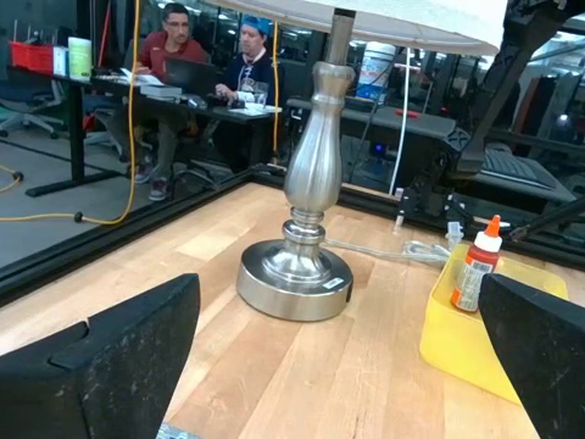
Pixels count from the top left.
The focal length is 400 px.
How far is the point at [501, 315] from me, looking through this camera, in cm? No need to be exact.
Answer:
about 9 cm
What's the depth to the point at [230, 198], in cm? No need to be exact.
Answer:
about 74 cm
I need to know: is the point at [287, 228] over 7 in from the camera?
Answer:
yep
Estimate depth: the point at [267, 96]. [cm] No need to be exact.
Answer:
about 257 cm
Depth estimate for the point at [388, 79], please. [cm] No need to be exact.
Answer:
about 147 cm
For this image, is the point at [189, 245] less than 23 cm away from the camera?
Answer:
nope
